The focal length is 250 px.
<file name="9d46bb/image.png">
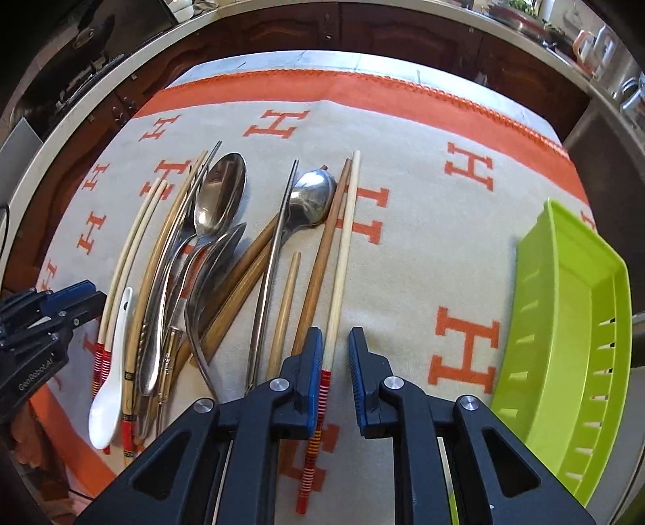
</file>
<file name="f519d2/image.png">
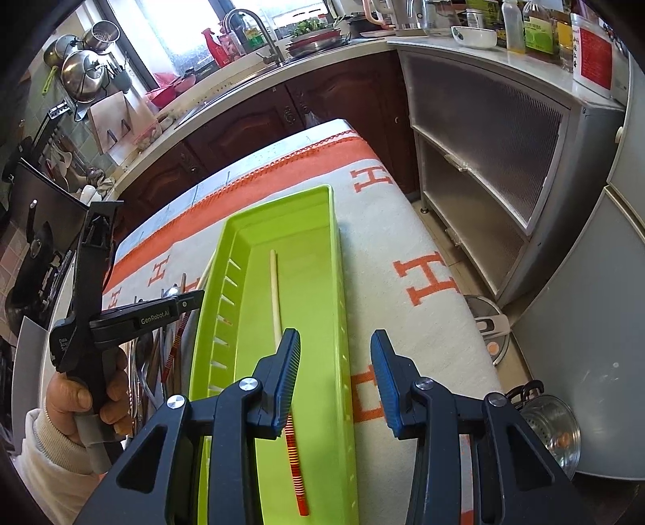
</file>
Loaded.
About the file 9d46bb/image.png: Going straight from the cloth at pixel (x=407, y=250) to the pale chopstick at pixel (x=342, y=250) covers 39 millimetres.
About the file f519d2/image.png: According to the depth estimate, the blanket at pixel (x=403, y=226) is 227 millimetres from the camera.
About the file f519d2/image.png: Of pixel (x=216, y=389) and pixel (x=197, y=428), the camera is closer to pixel (x=197, y=428).
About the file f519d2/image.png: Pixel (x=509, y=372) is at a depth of 597 millimetres.
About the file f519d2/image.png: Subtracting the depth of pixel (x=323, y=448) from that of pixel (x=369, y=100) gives 528 millimetres.
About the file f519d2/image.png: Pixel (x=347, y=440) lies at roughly 123 millimetres from the camera.
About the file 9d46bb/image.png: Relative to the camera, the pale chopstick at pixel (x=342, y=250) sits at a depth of 146 millimetres.
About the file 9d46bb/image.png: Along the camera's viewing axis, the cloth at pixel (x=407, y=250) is 146 millimetres out.
